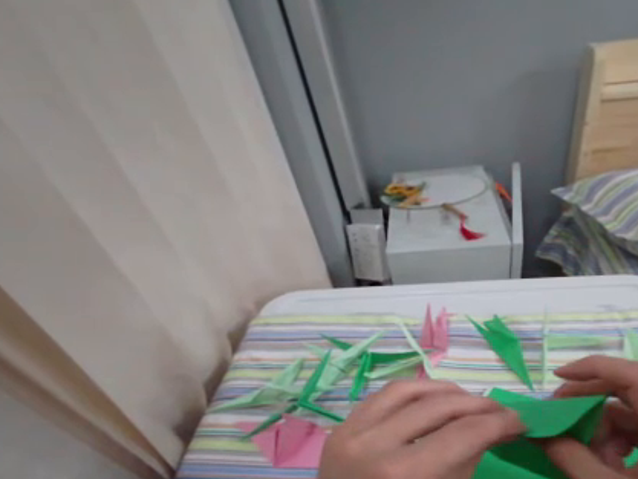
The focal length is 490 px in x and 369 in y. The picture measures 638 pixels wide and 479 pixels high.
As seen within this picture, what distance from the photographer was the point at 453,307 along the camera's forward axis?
535 millimetres

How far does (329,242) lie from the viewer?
1054mm

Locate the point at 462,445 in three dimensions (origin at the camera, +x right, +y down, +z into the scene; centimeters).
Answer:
(5.7, 11.0, 17.3)

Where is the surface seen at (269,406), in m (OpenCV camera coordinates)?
(-0.050, 0.207, 0.440)

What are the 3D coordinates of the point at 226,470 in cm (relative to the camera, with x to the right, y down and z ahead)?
(-8.1, 25.4, 38.0)

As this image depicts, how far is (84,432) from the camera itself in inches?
13.31

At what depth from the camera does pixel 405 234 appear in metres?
0.98

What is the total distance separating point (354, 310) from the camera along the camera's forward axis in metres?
0.56

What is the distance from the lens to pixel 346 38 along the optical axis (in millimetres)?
1335

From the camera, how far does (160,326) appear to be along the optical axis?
417mm

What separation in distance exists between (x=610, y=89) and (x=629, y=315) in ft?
2.78

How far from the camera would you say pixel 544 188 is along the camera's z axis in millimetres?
1410

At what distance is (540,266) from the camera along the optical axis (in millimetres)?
1487
